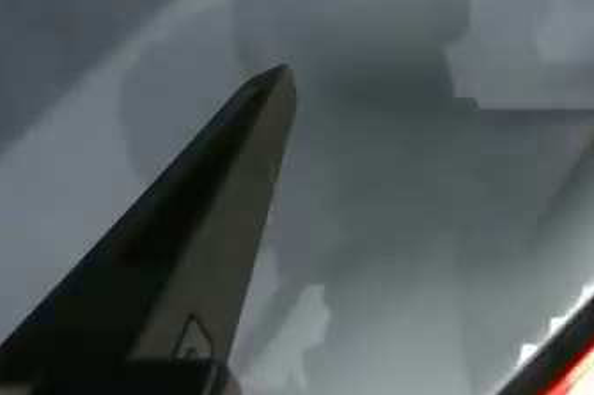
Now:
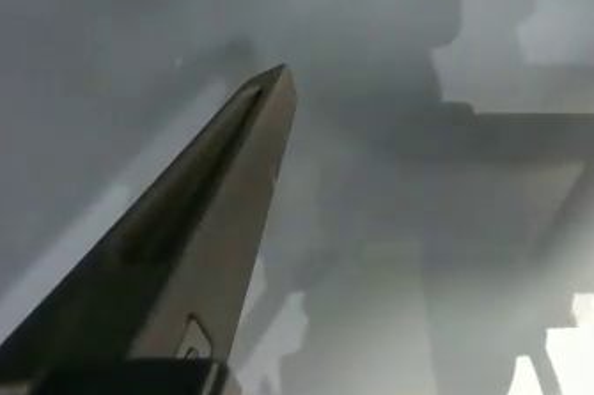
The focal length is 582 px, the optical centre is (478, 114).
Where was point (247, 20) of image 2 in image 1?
out of view
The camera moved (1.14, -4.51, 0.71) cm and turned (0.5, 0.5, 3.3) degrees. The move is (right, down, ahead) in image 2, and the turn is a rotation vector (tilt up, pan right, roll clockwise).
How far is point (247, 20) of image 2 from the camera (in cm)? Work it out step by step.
In image 1: out of view, so can't triangulate
Estimated depth ≈ 16.1 cm
